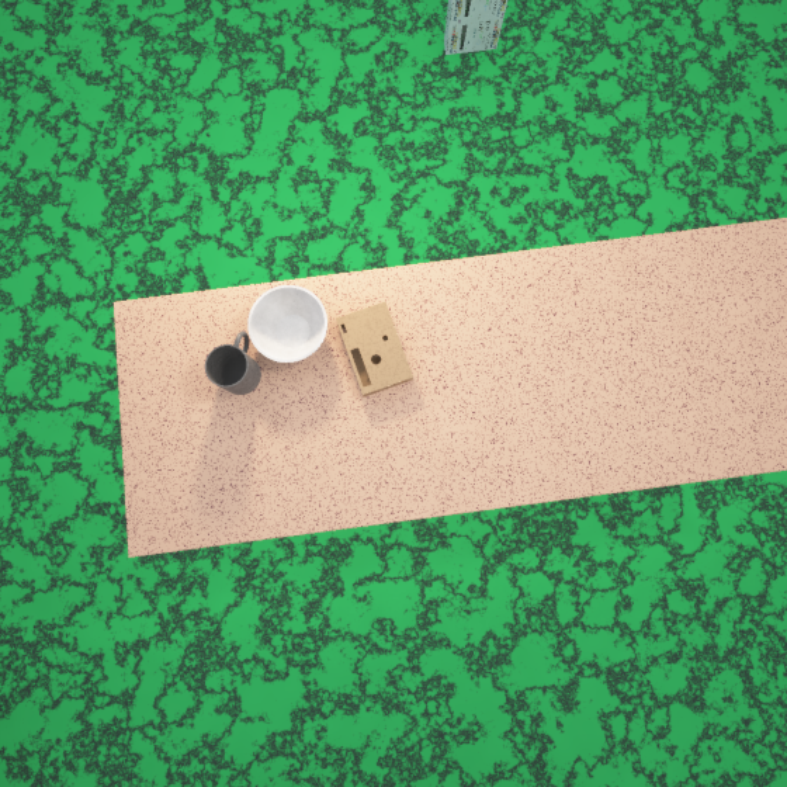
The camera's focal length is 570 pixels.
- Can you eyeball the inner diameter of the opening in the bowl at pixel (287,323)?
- about 14 centimetres
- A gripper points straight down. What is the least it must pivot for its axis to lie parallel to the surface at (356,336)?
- about 90 degrees
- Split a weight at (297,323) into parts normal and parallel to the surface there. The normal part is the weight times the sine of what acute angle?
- about 89 degrees
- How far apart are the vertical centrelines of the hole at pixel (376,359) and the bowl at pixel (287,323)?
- about 18 centimetres
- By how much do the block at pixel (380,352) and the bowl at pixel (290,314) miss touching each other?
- about 2 centimetres
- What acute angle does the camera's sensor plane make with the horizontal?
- about 8 degrees
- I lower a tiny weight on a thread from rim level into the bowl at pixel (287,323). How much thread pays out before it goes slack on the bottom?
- about 6 centimetres
